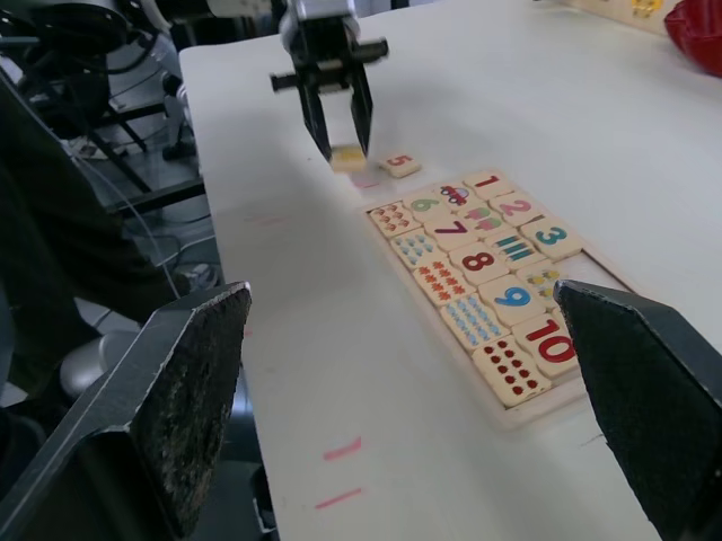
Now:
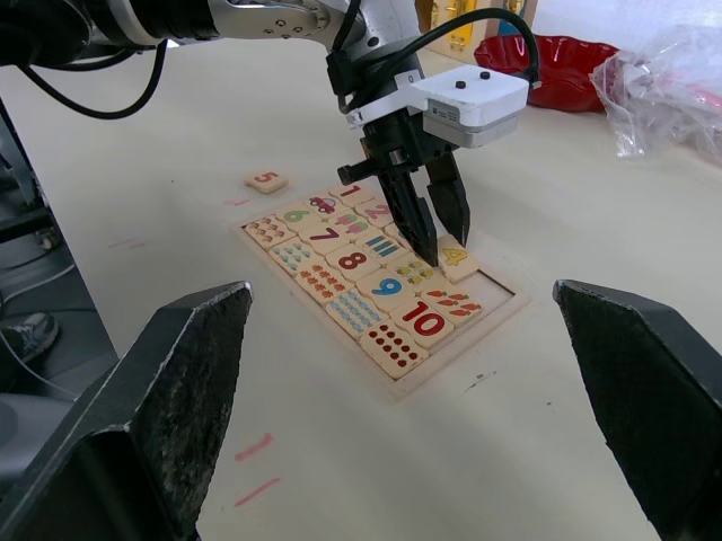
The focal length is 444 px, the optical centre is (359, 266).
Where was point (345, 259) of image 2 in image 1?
[470, 259]
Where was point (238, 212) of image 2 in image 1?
[366, 196]
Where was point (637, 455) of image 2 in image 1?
on the gripper
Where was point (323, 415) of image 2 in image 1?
[418, 431]
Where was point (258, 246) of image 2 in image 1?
[381, 234]
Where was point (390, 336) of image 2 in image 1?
[509, 355]
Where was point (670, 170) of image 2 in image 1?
out of view
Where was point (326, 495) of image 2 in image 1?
[407, 521]
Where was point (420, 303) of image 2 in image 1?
[550, 322]
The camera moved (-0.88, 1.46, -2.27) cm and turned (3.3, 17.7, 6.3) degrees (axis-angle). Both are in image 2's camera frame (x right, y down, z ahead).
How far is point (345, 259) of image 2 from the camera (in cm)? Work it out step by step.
In image 1: (470, 259)
Lens distortion: small
Without the rotation = (470, 259) rotated by (-3.3, -17.7, -6.3) degrees = (331, 280)
Disparity in y = 280 - 259 = 21 px
Pixels from centre = 280 - 266 = 14 px
Depth = (focal length * move down - pixels from centre * move ahead) / disparity = (444 * 1.46 - 14 * (-2.27)) / 21 = (648.24 - (-31.78)) / 21 = 680.02 / 21 = 32.4 cm
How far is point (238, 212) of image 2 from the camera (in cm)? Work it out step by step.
In image 1: (366, 196)
Lens distortion: small
Without the rotation = (366, 196) rotated by (-3.3, -17.7, -6.3) degrees = (219, 227)
Disparity in x = 219 - 238 = -19 px
Pixels from centre = 219 - 359 = -140 px
Depth = (focal length * move right - pixels from centre * move ahead) / disparity = (444 * (-0.88) - (-140) * (-2.27)) / (-19) = (-390.72 - 317.8) / (-19) = -708.52 / (-19) = 37.3 cm
